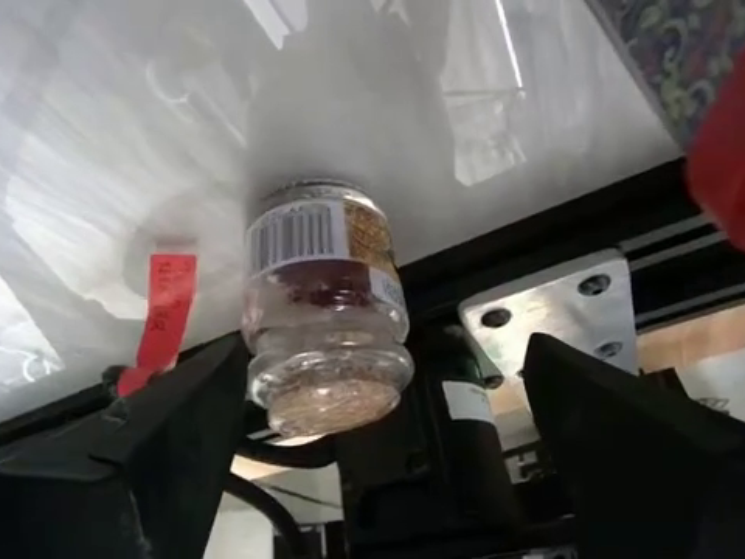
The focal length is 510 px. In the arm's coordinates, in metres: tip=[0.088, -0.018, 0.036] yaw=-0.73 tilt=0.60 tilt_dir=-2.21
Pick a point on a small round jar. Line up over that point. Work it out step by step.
Small round jar: at (326, 303)
Spot straight below the gripper: (385, 266)
Error right in the picture ≈ -0.014 m
Error up in the picture ≈ 0.001 m
Picture right, in the arm's axes = (cos(yaw), sin(yaw)) = (cos(-0.73), sin(-0.73)) = (0.745, -0.667)
Picture up, in the arm's axes = (-sin(yaw), cos(yaw)) = (0.667, 0.745)
Move = error right × picture right + error up × picture up = -0.014 × (0.745, -0.667) + 0.001 × (0.667, 0.745) = (-0.010, 0.010) m
Target = tip + move = (0.088, -0.018) + (-0.010, 0.010) = (0.078, -0.008) m
Length of the move = √((-0.010)² + 0.010²) = 0.014 m
Lined up already (within 0.02 m)? 0.014 < 0.02, so yes
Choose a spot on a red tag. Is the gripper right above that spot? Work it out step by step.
Red tag: at (163, 311)
Spot straight below the gripper: (385, 266)
Error right in the picture ≈ -0.066 m
Error up in the picture ≈ -0.037 m
Picture right, in the arm's axes = (cos(yaw), sin(yaw)) = (cos(-0.73), sin(-0.73)) = (0.745, -0.667)
Picture up, in the arm's axes = (-sin(yaw), cos(yaw)) = (0.667, 0.745)
Move = error right × picture right + error up × picture up = -0.066 × (0.745, -0.667) + (-0.037) × (0.667, 0.745) = (-0.074, 0.016) m
Target = tip + move = (0.088, -0.018) + (-0.074, 0.016) = (0.014, -0.002) m
Length of the move = √((-0.074)² + 0.016²) = 0.076 m
Lined up (within 0.02 m)? 0.076 ≥ 0.02, so no
